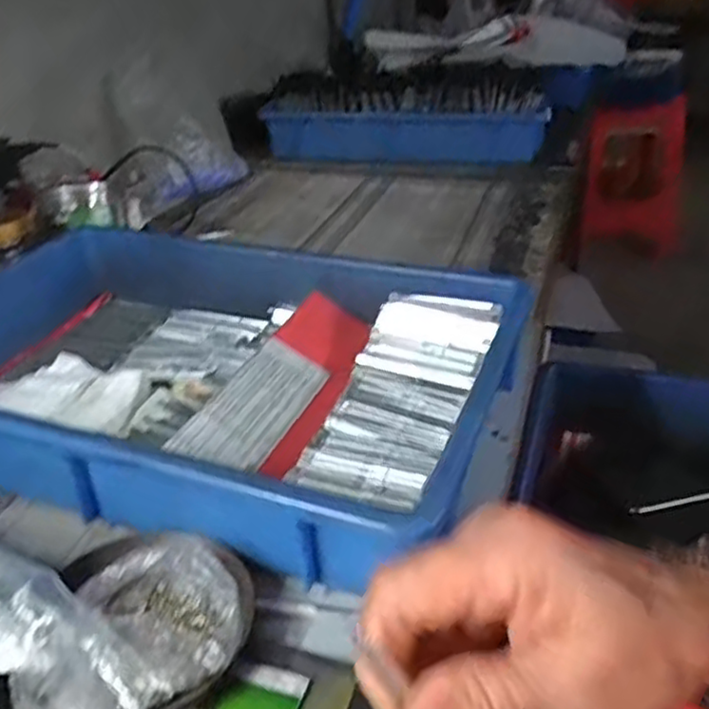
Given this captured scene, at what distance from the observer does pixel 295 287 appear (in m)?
0.637

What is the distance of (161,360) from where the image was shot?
61.7 cm

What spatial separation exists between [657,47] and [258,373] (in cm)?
171.2

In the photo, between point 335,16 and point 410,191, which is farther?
point 335,16

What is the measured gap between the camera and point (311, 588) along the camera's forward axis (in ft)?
1.314

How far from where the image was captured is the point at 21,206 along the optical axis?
0.761 m

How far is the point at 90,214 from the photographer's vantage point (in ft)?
2.364

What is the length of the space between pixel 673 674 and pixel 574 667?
0.030 meters

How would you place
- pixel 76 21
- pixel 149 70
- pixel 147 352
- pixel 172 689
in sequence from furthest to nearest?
pixel 149 70
pixel 76 21
pixel 147 352
pixel 172 689

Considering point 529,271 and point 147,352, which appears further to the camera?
point 529,271

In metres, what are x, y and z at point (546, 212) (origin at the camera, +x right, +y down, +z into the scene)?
(0.242, -0.179, 0.919)

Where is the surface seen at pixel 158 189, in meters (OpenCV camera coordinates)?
(-0.274, -0.230, 1.015)

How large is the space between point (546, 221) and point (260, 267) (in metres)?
0.417

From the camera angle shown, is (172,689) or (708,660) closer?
(708,660)

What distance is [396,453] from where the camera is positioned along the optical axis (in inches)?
18.25

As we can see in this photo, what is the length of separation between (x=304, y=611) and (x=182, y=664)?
77 mm

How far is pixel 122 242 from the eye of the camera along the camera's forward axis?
2.286 feet

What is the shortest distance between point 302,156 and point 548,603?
1.038 meters

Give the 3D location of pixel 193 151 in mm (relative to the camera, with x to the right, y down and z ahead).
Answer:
(-223, -281, 1010)

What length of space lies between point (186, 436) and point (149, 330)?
0.231 meters

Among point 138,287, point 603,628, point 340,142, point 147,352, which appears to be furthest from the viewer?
point 340,142

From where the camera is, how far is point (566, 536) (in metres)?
0.220

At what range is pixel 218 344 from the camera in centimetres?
62.3
